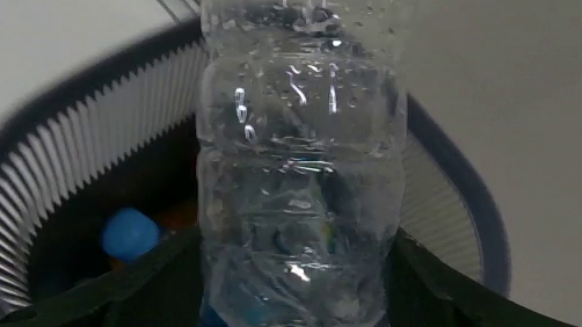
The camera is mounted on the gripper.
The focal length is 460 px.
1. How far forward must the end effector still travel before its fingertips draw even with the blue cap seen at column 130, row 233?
7.6 cm
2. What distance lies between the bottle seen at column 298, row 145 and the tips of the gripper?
3.3 cm
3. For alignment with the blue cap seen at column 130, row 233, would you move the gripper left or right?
left
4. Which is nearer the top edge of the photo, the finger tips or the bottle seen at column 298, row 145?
the bottle seen at column 298, row 145
